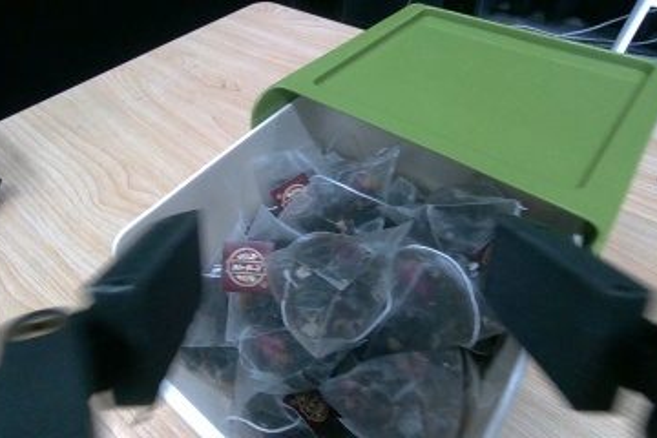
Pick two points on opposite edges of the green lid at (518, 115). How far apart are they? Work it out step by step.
True span ≈ 13.6 cm
Opposite edges: (335, 50), (639, 158)
Span in the image = √((639 − 335)² + (158 − 50)²) = 323 px
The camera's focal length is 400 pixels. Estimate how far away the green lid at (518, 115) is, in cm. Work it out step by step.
Depth = focal length × true span / span in the image = 400 × 13.6 / 323 = 16.8 cm
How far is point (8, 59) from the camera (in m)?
0.618
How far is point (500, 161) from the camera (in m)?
0.141
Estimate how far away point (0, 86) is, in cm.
61.8
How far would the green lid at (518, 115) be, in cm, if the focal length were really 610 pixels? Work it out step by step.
Depth = focal length × true span / span in the image = 610 × 13.6 / 323 = 25.7 cm
